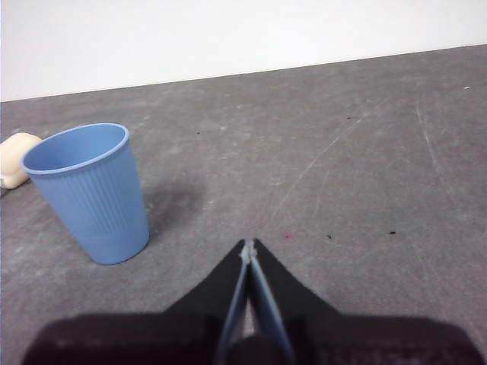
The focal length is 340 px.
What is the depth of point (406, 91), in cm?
52.8
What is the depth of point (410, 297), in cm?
23.8
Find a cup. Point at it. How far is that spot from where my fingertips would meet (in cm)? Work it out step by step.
Where the fingertips would meet: pixel (249, 247), depth ≈ 13.4 cm
Cup: pixel (81, 167), depth ≈ 24.5 cm
Forward = object depth - fingertip depth = 24.5 - 13.4 = 11.1 cm
Right of the fingertips ≈ -11.9 cm
Down from the fingertips ≈ -3.6 cm
Distance = √(forward² + right² + down²) = √(11.1² + (-11.9)² + (-3.6)²) = 16.7 cm
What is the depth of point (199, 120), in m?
0.551
